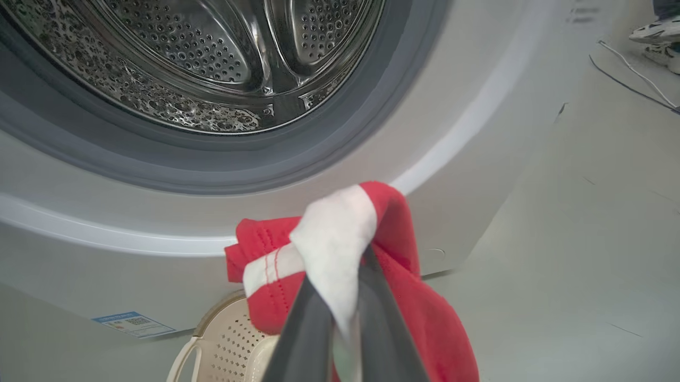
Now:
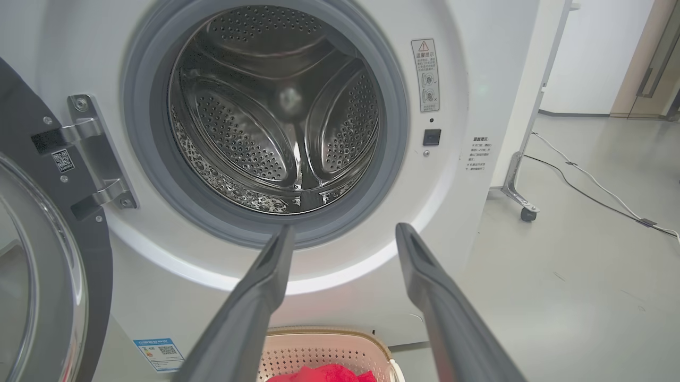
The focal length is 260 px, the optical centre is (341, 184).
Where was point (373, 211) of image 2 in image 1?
[391, 116]
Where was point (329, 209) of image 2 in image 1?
[313, 120]
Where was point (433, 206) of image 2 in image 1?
[495, 96]
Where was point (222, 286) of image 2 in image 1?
[175, 250]
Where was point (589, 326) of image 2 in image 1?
[624, 231]
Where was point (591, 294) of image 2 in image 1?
[624, 194]
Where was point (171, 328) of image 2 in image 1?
[131, 301]
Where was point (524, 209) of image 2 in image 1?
hidden
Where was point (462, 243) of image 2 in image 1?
[525, 153]
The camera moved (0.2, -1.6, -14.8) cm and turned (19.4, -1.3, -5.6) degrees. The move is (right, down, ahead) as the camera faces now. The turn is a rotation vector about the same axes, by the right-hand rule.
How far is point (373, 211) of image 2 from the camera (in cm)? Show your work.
In image 1: (391, 116)
Lens distortion: small
With the camera's turn undone = (391, 116) rotated by (-19.4, 1.3, 5.6) degrees = (398, 211)
Shift in x = 398 − 373 = 25 px
Pixels from centre = 398 − 341 = 57 px
Depth = (focal length × move right − pixels from centre × move ahead) / shift = (260 × 0.2 − 57 × (-14.8)) / 25 = (52 − (-843.6)) / 25 = 895.6 / 25 = 35.8 cm
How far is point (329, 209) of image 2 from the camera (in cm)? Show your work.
In image 1: (313, 120)
Lens distortion: small
With the camera's turn undone = (313, 120) rotated by (-19.4, 1.3, 5.6) degrees = (322, 207)
Shift in x = 322 − 329 = -7 px, too small to triangulate
Depth ≈ 38.5 cm
